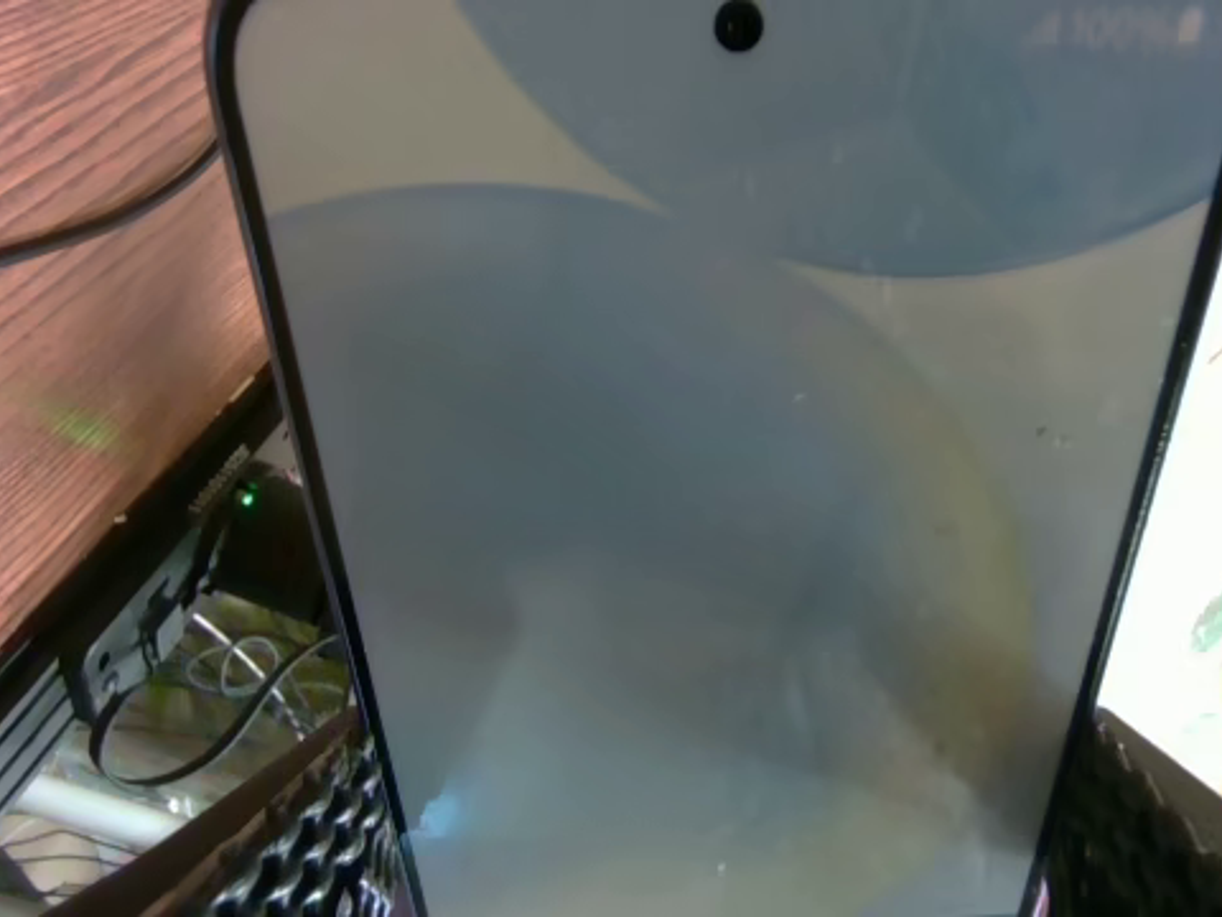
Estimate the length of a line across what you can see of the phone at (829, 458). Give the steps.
True size ≈ 7.6 cm
Edge pixels: (301, 458), (1157, 458)
Size in the image = 1157 - 301 = 856 px
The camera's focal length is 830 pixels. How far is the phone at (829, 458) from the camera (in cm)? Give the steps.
Distance = focal length * true size / size in the image = 830 * 7.6 / 856 = 7.4 cm
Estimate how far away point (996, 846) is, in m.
0.091
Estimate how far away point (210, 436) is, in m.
0.398
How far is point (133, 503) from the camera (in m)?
0.362
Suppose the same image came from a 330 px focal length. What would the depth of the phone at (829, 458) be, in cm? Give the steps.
Distance = focal length * true size / size in the image = 330 * 7.6 / 856 = 2.9 cm
